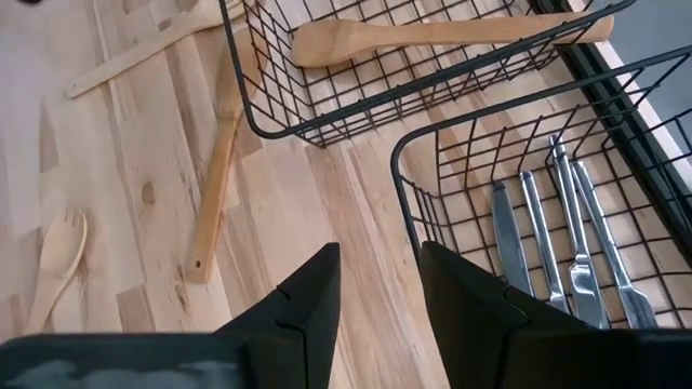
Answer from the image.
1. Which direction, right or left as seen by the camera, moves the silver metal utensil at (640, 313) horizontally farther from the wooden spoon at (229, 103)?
Right
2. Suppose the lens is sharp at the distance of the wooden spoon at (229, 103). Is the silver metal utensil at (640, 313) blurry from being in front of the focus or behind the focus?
In front of the focus
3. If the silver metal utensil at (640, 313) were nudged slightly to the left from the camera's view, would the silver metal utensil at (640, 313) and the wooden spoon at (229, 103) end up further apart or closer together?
Closer together
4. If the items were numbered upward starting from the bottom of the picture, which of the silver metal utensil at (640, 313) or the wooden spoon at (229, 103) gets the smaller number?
The silver metal utensil
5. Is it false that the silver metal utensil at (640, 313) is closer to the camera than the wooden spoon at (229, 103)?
No
